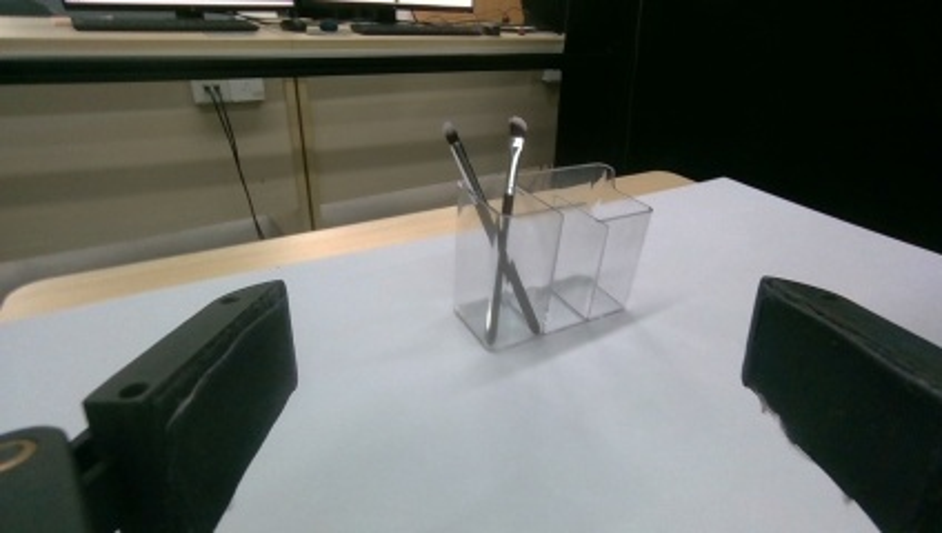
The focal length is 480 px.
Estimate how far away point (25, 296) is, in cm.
39.2
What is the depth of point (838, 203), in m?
1.004
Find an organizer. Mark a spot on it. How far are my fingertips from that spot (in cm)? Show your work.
Where the fingertips would meet: pixel (513, 298), depth ≈ 11.4 cm
Organizer: pixel (547, 258), depth ≈ 30.4 cm
Ahead = object depth − fingertip depth = 30.4 − 11.4 = 19.0 cm
Right of the fingertips ≈ 3.8 cm
Down from the fingertips ≈ -1.2 cm
Total distance = √(ahead² + right² + down²) = √(19.0² + 3.8² + (-1.2)²) = 19.4 cm
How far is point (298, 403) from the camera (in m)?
0.277
